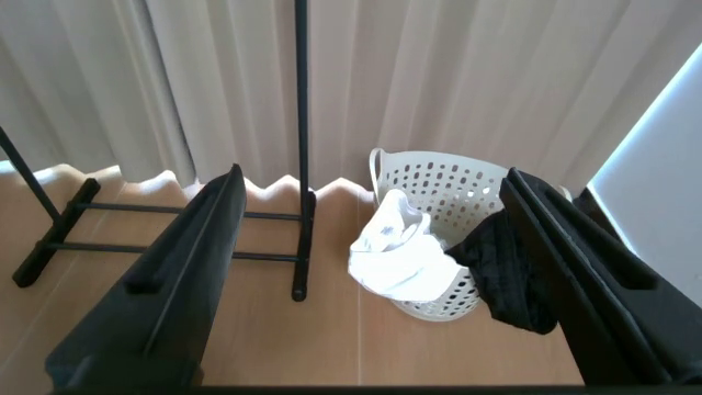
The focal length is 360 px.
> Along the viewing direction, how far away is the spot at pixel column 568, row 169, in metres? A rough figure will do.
The camera is 1.26 metres from the spot at pixel column 568, row 169.
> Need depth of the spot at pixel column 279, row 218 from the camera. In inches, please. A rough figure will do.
I'd estimate 47 inches.
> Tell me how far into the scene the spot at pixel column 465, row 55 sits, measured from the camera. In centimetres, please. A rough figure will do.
Depth: 95 centimetres.
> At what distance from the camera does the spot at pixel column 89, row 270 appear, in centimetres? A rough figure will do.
The depth is 101 centimetres.
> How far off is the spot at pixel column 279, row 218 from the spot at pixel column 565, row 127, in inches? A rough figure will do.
Approximately 38 inches.
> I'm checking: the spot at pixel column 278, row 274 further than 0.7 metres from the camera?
yes
